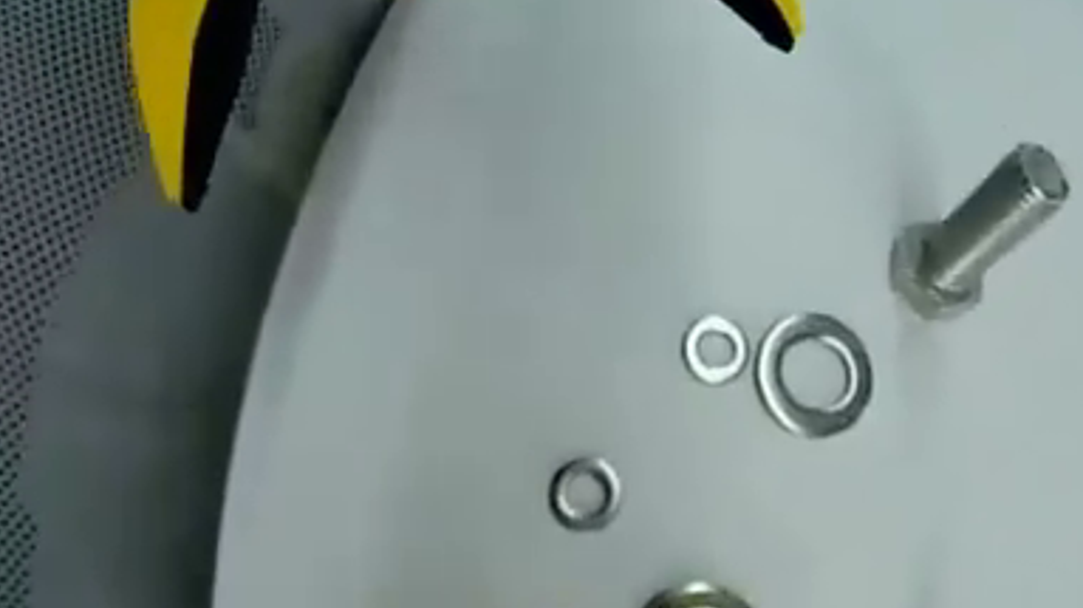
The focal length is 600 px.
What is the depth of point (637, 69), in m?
0.196
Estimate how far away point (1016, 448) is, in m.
0.158
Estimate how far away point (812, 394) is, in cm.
16.3
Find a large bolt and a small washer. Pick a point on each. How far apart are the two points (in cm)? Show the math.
Large bolt: at (940, 261), depth ~ 15.3 cm
Small washer: at (589, 470), depth ~ 15.9 cm
Difference in the image plane ~ 11.8 cm
Depth difference = 15.9 - 15.3 = 0.6 cm
Straight-line distance = sqrt(difference in the image plane**2 + depth difference**2) = sqrt(11.8**2 + 0.6**2) = 11.8 cm
